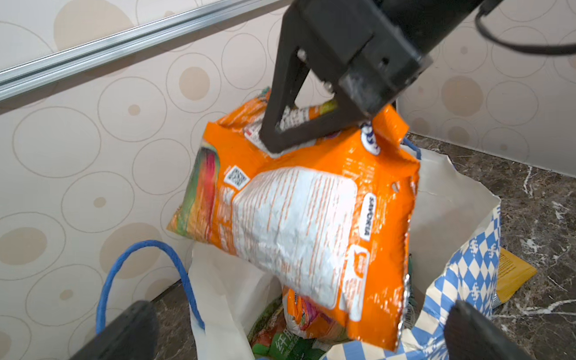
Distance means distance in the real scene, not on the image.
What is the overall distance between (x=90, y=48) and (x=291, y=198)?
16.54 inches

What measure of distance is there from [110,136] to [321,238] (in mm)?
479

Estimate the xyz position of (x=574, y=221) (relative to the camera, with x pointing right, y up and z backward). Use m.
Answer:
(0.499, -0.067, -0.497)

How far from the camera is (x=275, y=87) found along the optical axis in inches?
6.48

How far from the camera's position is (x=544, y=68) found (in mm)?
564

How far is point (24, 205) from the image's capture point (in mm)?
462

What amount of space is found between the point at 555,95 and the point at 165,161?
80.0 cm

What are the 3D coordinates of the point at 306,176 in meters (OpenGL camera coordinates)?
(0.010, 0.002, -0.151)

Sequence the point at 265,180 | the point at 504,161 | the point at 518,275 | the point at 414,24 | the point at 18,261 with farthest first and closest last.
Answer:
the point at 504,161, the point at 18,261, the point at 518,275, the point at 265,180, the point at 414,24

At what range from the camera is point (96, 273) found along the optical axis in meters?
0.561

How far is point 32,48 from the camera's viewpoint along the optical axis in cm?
39.9

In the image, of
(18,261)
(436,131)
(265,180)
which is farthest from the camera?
(436,131)

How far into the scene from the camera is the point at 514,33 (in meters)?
0.573

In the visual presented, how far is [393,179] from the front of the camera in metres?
0.157

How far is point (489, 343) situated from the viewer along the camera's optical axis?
0.077 meters

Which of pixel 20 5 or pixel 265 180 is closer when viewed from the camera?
pixel 265 180

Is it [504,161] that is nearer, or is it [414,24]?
[414,24]

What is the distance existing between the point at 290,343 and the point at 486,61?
0.686 metres

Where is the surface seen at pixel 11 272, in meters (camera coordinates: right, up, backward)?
(-0.417, -0.127, -0.483)

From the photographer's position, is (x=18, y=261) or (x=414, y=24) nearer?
(x=414, y=24)

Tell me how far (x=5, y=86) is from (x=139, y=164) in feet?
0.667

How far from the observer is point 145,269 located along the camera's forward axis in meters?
0.616

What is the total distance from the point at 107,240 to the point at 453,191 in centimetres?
56.0
